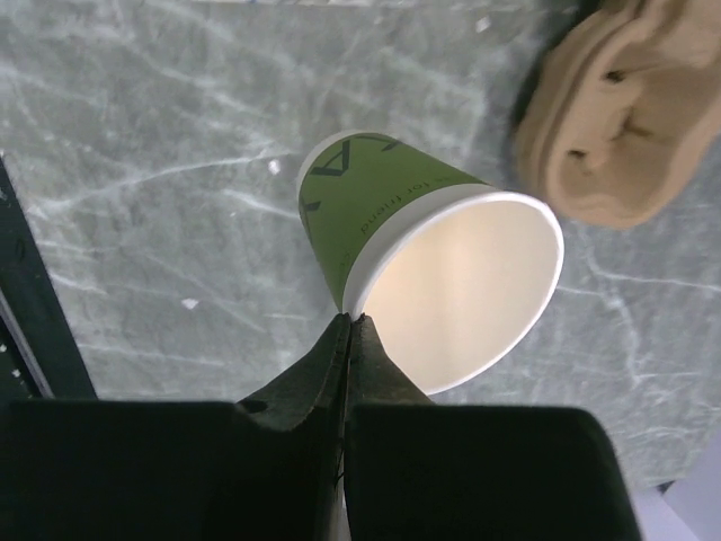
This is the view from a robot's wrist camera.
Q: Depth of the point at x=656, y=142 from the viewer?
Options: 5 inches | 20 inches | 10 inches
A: 10 inches
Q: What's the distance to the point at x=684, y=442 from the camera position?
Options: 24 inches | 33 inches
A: 24 inches
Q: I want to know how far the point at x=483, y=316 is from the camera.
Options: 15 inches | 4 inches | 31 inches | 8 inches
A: 8 inches
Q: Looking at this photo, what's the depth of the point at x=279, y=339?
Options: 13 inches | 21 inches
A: 13 inches
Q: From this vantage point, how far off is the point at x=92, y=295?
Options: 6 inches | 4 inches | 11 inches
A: 11 inches
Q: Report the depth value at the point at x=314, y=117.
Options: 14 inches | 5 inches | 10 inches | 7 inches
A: 10 inches
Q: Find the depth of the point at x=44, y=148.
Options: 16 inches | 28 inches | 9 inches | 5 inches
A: 9 inches
